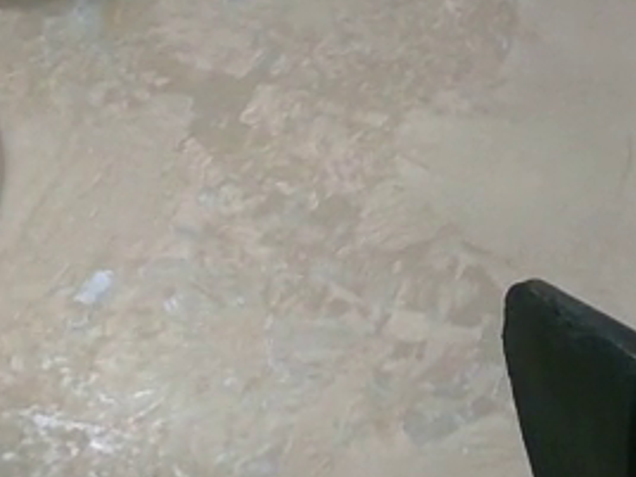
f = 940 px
Prompt: Distance from camera to the point at x=134, y=278: does it exceed 200 mm?
Response: yes

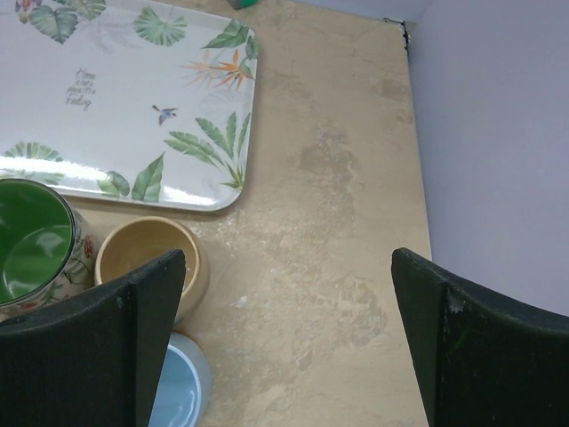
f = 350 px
Prompt: Distance from camera to the point at x=435, y=204: does it exceed 410 mm?
Response: yes

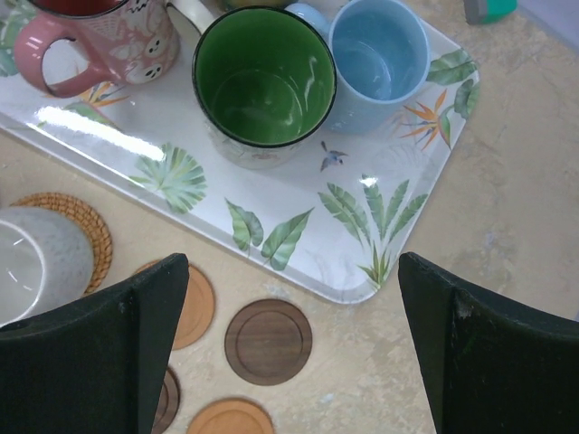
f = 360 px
Prompt: Distance from camera to the point at x=406, y=413: does it exceed 600 mm?
Response: no

